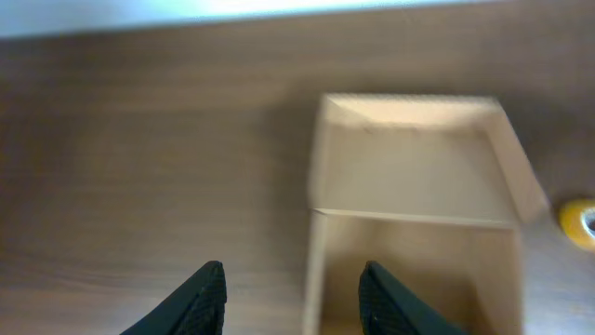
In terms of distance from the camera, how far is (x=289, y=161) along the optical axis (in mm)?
426

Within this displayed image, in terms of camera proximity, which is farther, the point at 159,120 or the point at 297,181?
the point at 159,120

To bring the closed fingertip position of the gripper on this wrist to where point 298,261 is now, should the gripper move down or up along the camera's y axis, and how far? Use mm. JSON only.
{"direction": "down", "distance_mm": 91}

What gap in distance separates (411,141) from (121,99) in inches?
17.50

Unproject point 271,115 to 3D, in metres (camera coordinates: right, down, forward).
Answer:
(-0.039, -0.076, 0.440)

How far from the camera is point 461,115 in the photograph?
35.1cm

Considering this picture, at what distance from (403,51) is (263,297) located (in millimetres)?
391

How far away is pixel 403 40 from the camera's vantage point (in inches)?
16.92

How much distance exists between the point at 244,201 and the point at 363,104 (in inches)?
8.19

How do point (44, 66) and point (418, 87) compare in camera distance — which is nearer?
point (418, 87)

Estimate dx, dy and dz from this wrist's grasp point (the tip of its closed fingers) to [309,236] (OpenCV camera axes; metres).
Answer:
(0.015, 0.058, 0.310)

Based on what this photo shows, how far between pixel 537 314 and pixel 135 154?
57.8cm

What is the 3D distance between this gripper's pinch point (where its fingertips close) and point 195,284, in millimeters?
32

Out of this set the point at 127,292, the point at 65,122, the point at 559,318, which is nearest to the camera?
the point at 559,318

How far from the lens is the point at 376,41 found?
43.5 cm

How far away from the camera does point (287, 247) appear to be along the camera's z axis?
407 millimetres

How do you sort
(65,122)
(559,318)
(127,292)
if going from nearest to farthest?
(559,318) < (127,292) < (65,122)

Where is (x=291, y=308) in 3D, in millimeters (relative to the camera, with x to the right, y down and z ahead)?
(-9, 183, 393)

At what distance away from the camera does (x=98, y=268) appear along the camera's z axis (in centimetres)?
44.1

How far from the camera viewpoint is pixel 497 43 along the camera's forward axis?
1.344 ft

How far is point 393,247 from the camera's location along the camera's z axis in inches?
15.28

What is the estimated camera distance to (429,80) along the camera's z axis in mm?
415

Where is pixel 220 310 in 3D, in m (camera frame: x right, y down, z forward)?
(-0.023, 0.042, 0.090)

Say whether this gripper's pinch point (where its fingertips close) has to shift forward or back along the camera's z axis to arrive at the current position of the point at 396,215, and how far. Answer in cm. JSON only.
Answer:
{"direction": "forward", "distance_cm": 20.1}

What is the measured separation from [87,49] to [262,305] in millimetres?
506

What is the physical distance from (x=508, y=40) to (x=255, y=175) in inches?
15.54

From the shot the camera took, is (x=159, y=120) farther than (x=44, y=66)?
No
